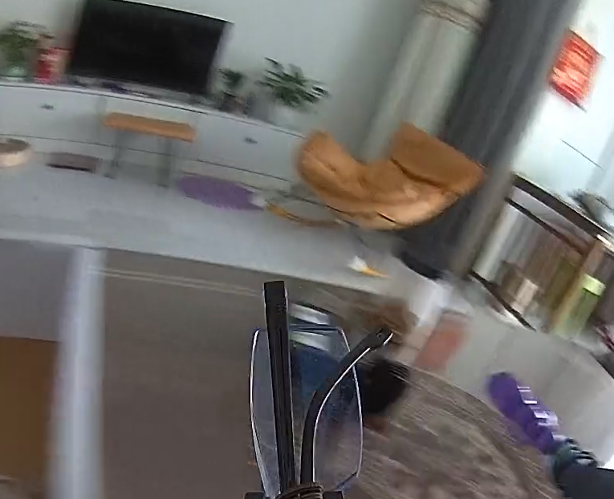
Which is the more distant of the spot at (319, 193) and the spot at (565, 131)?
spot at (565, 131)

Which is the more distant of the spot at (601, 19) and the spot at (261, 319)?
spot at (601, 19)

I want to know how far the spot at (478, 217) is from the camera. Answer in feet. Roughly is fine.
9

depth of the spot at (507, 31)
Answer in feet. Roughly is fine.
9

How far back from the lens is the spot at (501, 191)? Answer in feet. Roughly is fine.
9

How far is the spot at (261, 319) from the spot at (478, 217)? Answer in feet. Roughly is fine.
8

